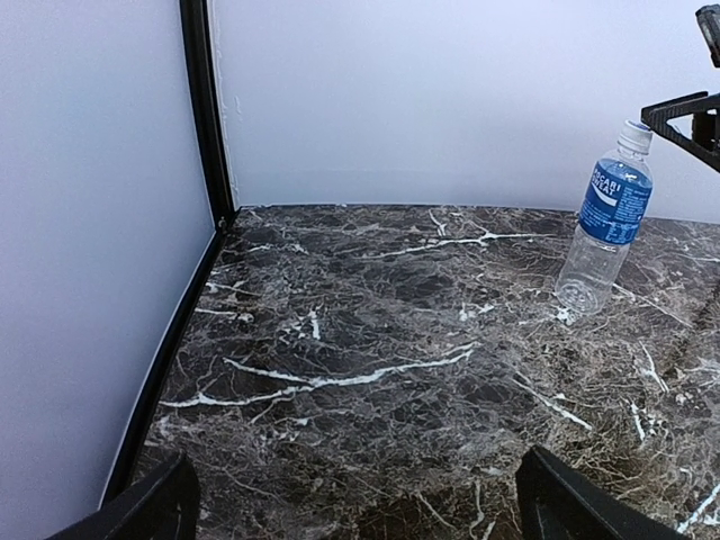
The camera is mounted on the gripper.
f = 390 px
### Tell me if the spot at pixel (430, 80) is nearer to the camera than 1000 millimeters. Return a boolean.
true

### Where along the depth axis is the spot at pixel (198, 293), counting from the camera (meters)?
around 0.424 meters

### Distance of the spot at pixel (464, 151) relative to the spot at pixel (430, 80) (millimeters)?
around 121 millimeters

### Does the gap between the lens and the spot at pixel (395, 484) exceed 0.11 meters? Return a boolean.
true

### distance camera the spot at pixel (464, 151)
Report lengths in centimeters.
around 54.9 centimeters

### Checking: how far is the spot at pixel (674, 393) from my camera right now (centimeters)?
around 27.4 centimeters

